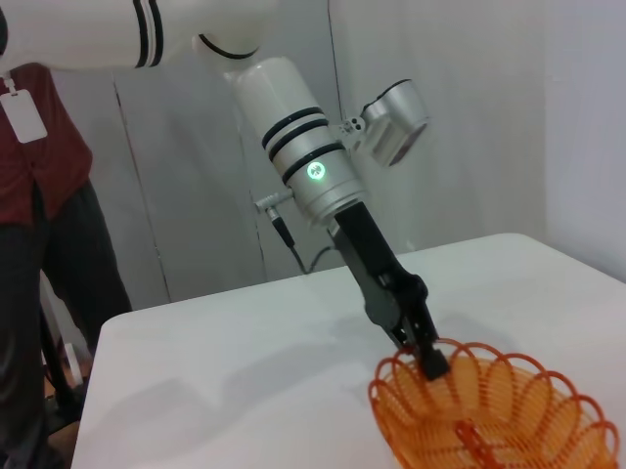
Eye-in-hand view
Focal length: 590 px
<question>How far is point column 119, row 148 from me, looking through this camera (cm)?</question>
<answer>about 188.9 cm</answer>
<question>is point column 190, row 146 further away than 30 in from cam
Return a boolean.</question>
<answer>true</answer>
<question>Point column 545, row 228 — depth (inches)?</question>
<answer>about 35.8 in</answer>
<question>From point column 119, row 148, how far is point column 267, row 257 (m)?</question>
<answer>about 0.613 m</answer>
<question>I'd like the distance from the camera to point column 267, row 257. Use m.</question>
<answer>about 2.112 m</answer>
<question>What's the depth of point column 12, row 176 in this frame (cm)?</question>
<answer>about 114.0 cm</answer>
